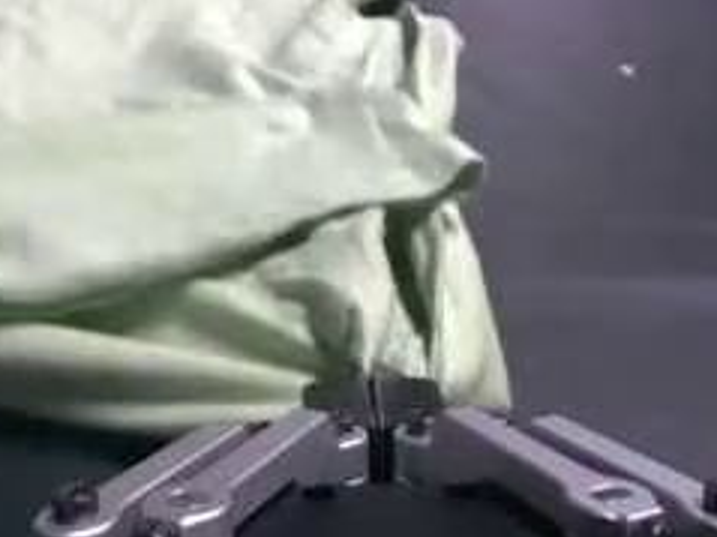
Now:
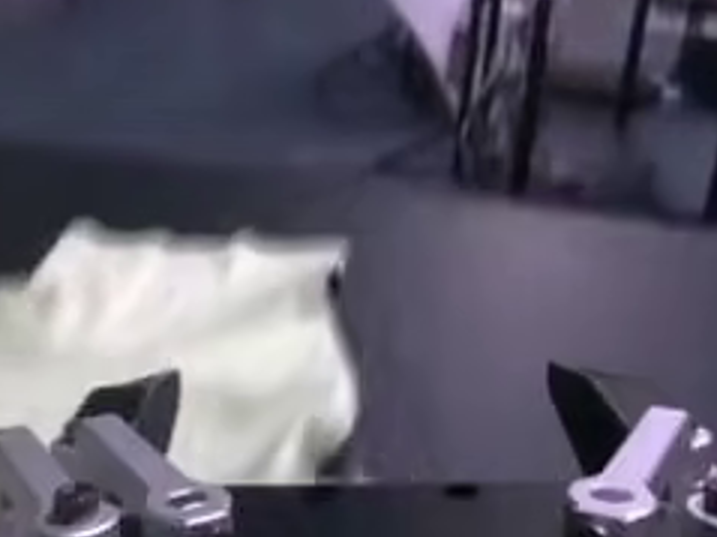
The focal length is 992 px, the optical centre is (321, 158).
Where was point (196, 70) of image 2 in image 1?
out of view
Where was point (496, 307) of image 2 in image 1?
out of view
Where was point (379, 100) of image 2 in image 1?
out of view
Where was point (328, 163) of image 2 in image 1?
out of view
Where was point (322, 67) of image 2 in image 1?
out of view
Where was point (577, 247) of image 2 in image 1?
out of view
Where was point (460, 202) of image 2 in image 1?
out of view
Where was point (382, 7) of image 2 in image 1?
out of view
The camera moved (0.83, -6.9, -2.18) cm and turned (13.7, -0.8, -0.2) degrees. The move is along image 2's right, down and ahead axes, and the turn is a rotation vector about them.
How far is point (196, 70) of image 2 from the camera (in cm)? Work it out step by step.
Match in image 1: out of view, so can't triangulate
Depth by eye ≈ 367.0 cm
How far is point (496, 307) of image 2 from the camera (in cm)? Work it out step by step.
Match in image 1: out of view, so can't triangulate
Depth by eye ≈ 54.4 cm
